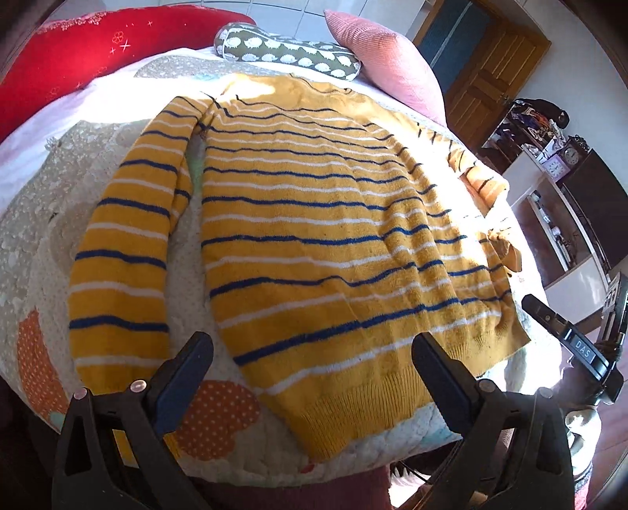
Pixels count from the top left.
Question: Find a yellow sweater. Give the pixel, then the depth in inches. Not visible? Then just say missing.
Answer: (314, 235), 7.5 in

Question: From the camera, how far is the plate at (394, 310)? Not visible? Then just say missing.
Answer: missing

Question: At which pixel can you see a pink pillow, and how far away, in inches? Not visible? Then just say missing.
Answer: (385, 63), 16.8 in

